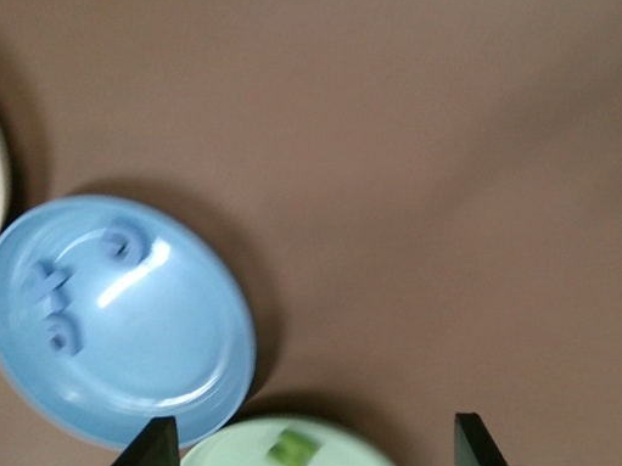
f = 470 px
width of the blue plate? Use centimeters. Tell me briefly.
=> 20 cm or so.
